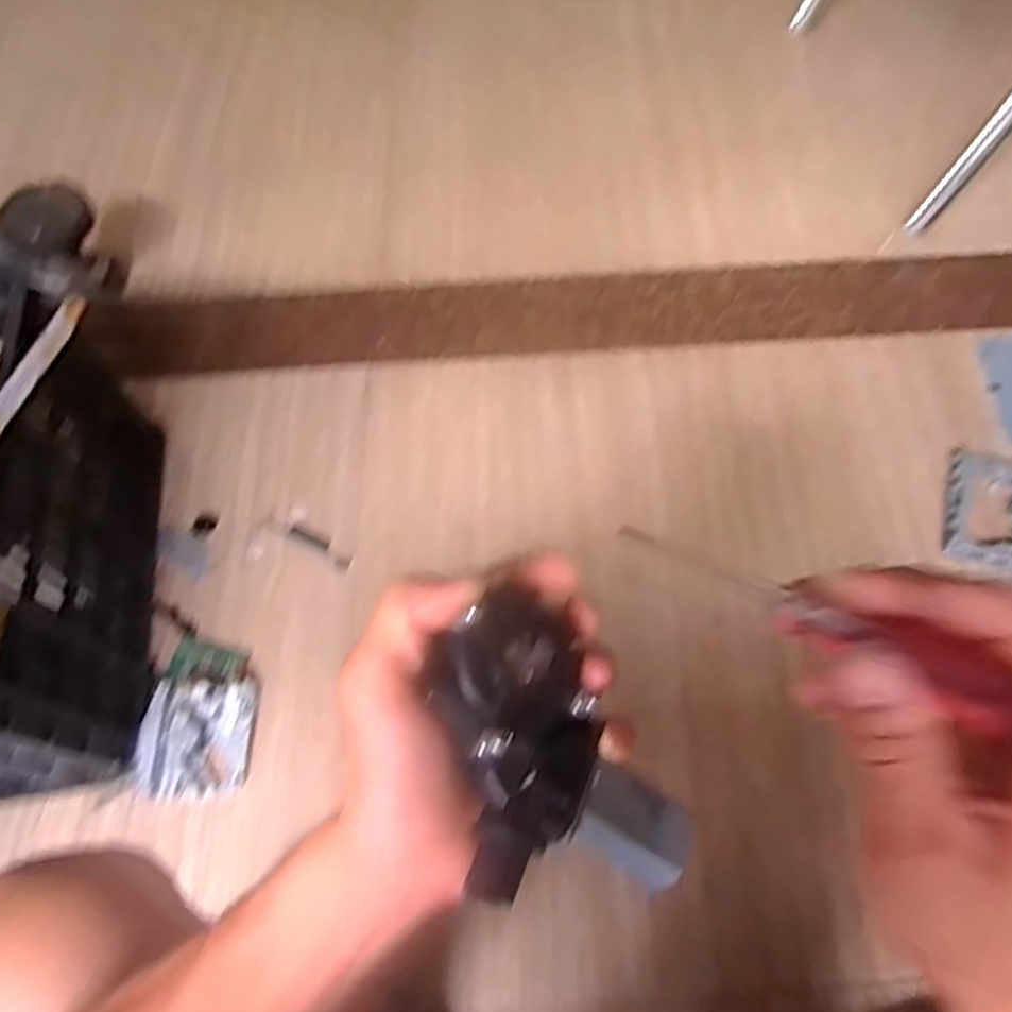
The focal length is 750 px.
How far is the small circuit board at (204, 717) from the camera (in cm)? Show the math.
Edge pixels: (194, 633), (194, 799)
Real size ≈ 18.7 cm
Size in the image = 799 − 633 = 166 px
Distance from the camera = focal length × real size ÷ size in the image = 750 × 18.7 ÷ 166 = 84.5 cm
